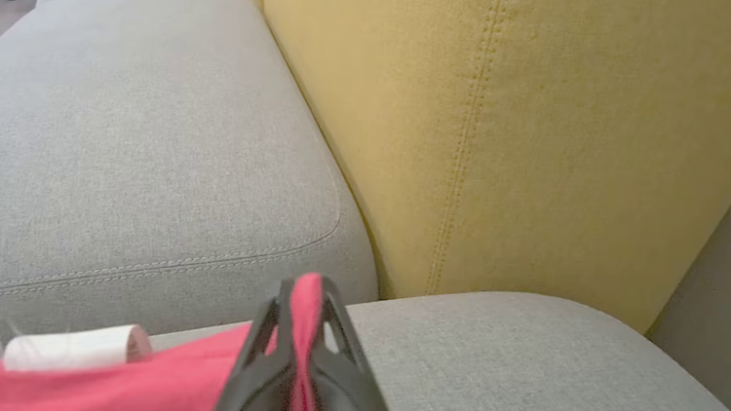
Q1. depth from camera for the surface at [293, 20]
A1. Somewhere near 32.3 in.

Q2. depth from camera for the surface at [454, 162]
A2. Somewhere near 15.0 in.

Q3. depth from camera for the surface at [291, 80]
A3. Somewhere near 28.5 in.

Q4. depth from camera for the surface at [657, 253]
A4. Somewhere near 18.4 in.

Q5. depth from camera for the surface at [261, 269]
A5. Somewhere near 15.7 in.

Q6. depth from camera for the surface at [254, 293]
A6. Somewhere near 15.6 in.

